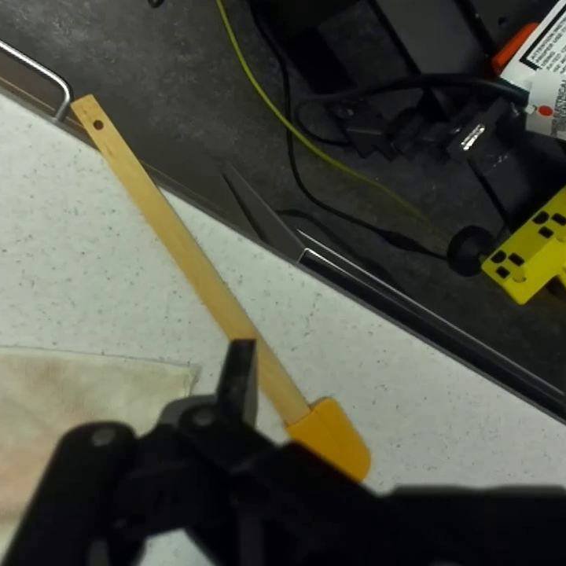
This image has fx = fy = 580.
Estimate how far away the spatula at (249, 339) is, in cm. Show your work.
Physical size: about 26.3 cm
Opposite edges: (89, 138), (361, 479)
Size in pixels = sqrt((361 - 89)^2 + (479 - 138)^2) = 436 px
Depth = focal length * physical size / size in pixels = 580 * 26.3 / 436 = 35.0 cm
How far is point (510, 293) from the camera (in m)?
0.384
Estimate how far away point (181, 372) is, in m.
0.339
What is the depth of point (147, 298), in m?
0.326
